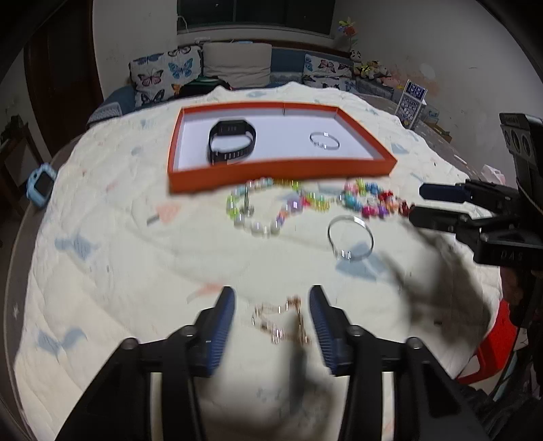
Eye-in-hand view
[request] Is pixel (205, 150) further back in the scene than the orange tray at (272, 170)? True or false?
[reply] True.
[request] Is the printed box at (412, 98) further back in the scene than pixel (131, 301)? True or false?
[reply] True.
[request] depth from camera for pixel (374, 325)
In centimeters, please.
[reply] About 14.5 centimeters.
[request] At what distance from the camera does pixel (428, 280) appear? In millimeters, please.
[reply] About 170 millimeters.
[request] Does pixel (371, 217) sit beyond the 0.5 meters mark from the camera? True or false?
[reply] False.
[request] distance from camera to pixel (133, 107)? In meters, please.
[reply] About 1.126 meters.
